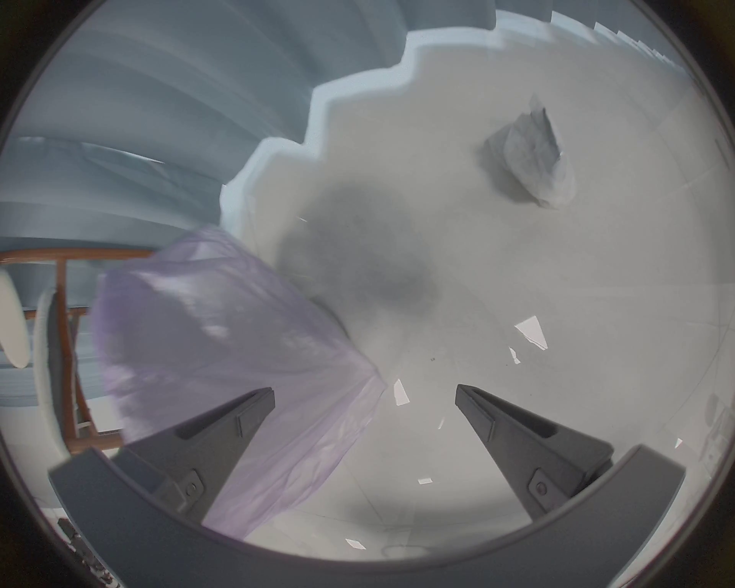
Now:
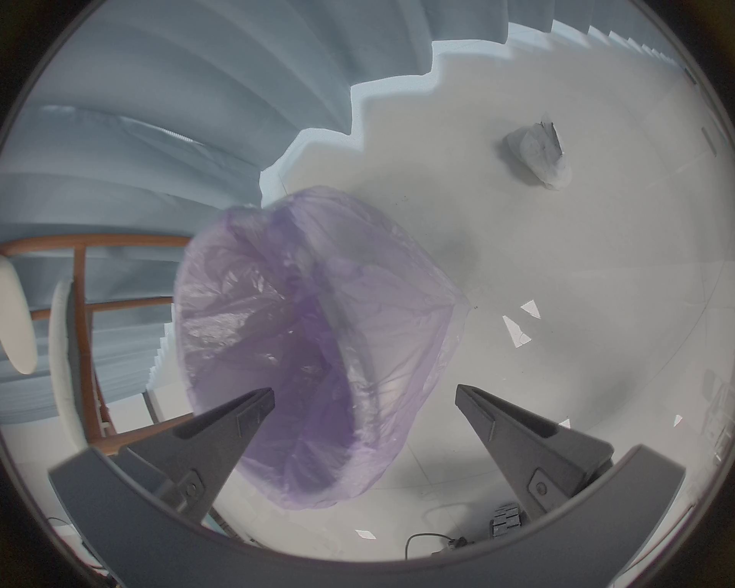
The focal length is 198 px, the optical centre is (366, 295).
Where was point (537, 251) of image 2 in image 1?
[521, 291]
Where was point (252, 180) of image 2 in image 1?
[212, 196]
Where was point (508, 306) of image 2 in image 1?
[475, 359]
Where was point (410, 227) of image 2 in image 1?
[362, 254]
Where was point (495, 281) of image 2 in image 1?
[461, 328]
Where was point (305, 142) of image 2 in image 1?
[270, 153]
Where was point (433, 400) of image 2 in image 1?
[382, 450]
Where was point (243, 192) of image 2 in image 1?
[200, 211]
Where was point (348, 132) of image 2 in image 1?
[301, 141]
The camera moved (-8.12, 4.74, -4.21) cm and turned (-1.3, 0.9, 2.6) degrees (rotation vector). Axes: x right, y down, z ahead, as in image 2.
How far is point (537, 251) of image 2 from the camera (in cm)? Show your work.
Match in image 1: (521, 291)
Lens distortion: too large to triangulate
Depth by eye ≈ 22.7 cm
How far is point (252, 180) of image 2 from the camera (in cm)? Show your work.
Match in image 1: (212, 196)
Lens distortion: too large to triangulate
Depth by eye ≈ 32.3 cm
